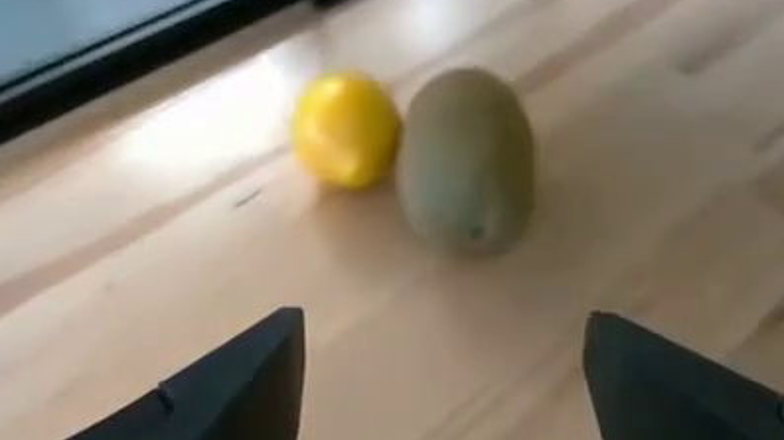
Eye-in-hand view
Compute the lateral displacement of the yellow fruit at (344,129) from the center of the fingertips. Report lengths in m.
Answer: 0.025m to the left.
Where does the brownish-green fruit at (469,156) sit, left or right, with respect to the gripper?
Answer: Right.
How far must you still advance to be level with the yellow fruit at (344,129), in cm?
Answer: Approximately 13.8cm.
